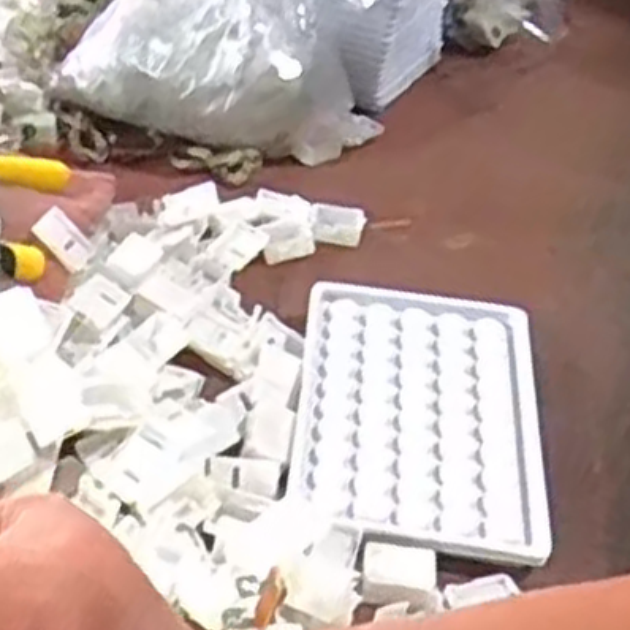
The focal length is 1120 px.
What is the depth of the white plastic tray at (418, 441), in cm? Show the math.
Opposite edges: (418, 292), (418, 546)
Real size ≈ 10.3 cm
Size in pixels = 546 − 292 = 254 px
Depth = focal length × real size ÷ size in pixels = 1120 × 10.3 ÷ 254 = 45.4 cm
